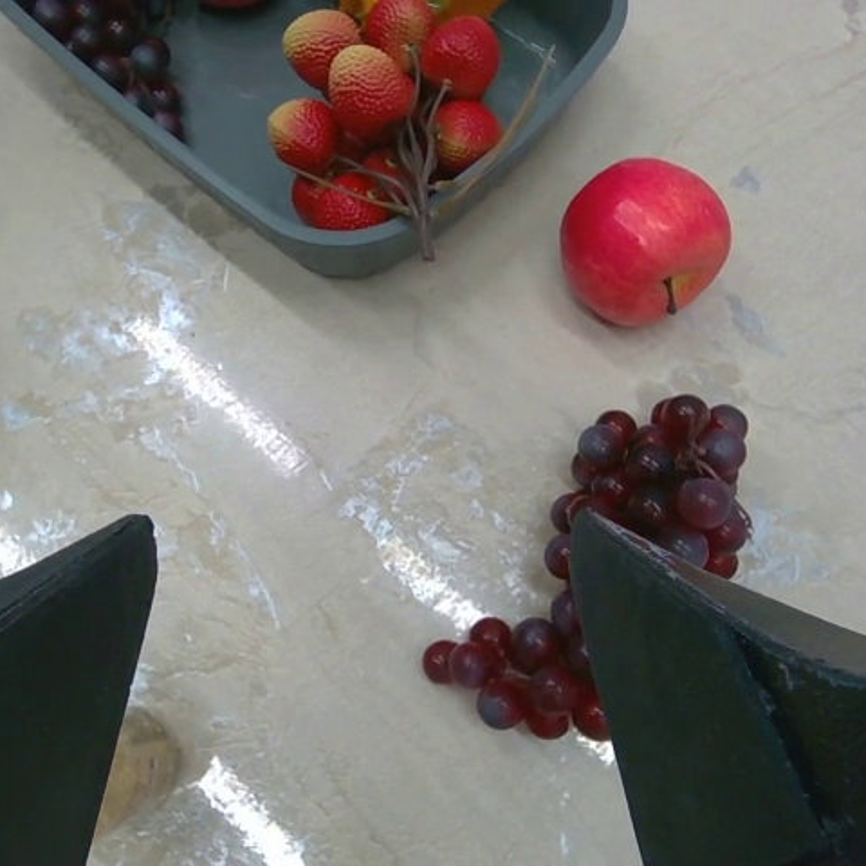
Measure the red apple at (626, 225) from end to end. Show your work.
Actual span ~ 7.8 cm
Endpoints: (586, 185), (697, 296)
Span in the image = sqrt((697 - 586)**2 + (296 - 185)**2) = 157 px
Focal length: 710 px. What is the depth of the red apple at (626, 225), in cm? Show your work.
Distance from the camera = focal length * actual span / span in the image = 710 * 7.8 / 157 = 35.3 cm
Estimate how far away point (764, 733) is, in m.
0.077
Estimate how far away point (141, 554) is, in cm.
13.8
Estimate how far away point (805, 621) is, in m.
0.091
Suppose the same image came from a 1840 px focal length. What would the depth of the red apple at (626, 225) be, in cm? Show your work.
Distance from the camera = focal length * actual span / span in the image = 1840 * 7.8 / 157 = 91.4 cm
